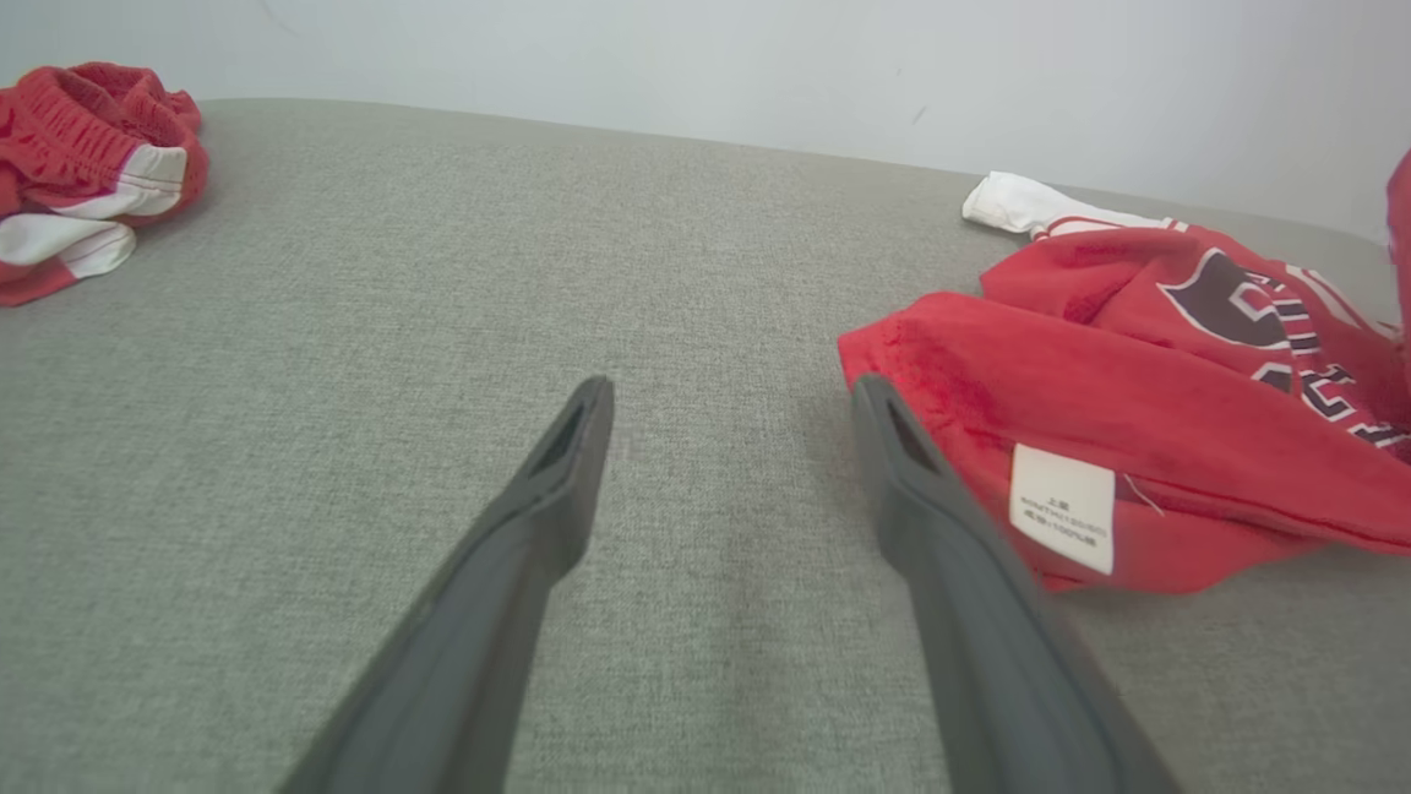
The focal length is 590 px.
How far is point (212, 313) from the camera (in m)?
0.203
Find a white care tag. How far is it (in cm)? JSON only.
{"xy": [1063, 489], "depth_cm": 15.4}
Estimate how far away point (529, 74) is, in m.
0.529
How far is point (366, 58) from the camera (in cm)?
50.9
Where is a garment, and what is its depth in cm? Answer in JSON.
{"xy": [1156, 354], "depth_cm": 16.6}
